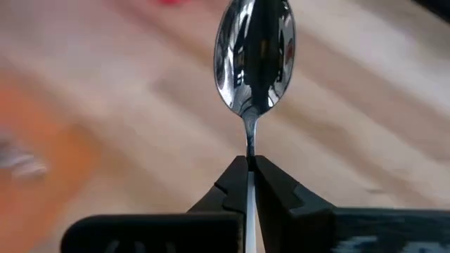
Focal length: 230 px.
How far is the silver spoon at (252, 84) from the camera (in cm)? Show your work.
Actual size ~ 3.4 cm
Edge pixels: (216, 81), (286, 87)
Size in the image = sqrt((286 - 216)**2 + (87 - 81)**2) = 70 px
Depth = focal length * actual size / size in the image = 230 * 3.4 / 70 = 11.2 cm
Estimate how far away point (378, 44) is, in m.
0.190
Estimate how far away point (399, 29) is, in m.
0.189
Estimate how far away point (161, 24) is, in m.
0.204
